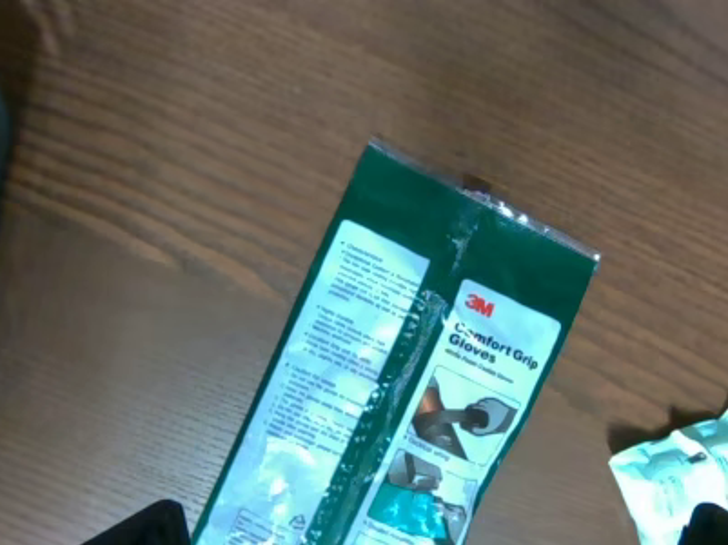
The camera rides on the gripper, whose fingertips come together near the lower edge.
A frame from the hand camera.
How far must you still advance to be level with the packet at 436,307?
Approximately 8.2 in.
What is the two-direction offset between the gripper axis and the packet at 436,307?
Right 0.1 in / down 2.1 in.
